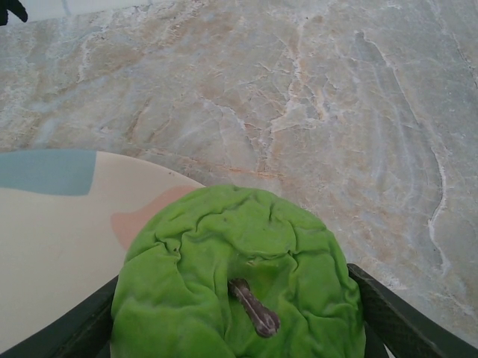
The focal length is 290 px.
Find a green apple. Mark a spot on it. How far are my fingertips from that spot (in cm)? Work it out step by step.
Where the fingertips would meet: pixel (242, 280), depth ≈ 9.6 cm
Green apple: pixel (239, 275), depth ≈ 7.3 cm
Ahead = object depth - fingertip depth = 7.3 - 9.6 = -2.3 cm
Right of the fingertips ≈ -0.1 cm
Down from the fingertips ≈ -0.9 cm
Distance = √(ahead² + right² + down²) = √((-2.3)² + (-0.1)² + (-0.9)²) = 2.5 cm
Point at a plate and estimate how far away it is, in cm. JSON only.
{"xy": [51, 224], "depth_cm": 12.6}
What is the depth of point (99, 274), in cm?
12.0
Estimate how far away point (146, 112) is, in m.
0.163
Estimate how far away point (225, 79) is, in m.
0.179
